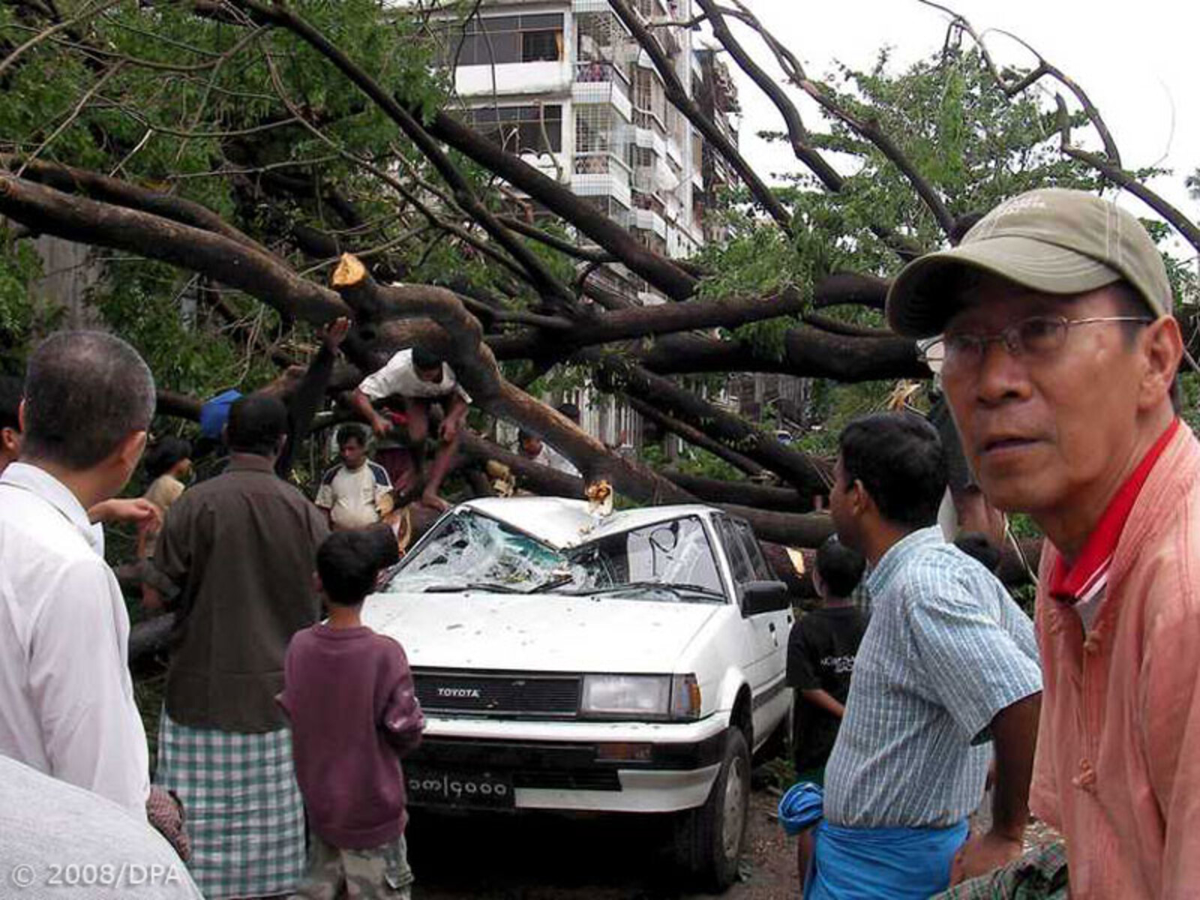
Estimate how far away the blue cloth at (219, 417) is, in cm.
540.2
